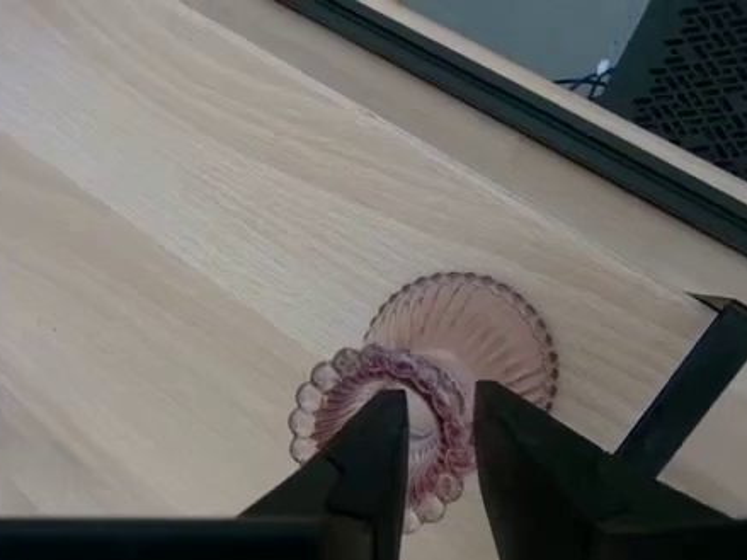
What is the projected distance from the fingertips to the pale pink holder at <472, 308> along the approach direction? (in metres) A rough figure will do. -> It's 0.07 m.
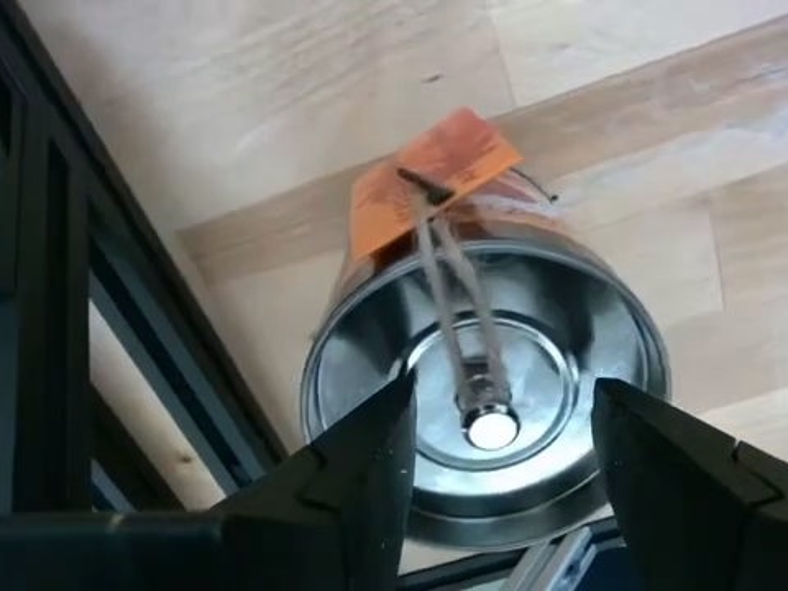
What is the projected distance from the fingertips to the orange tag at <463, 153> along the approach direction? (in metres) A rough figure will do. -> It's 0.04 m.
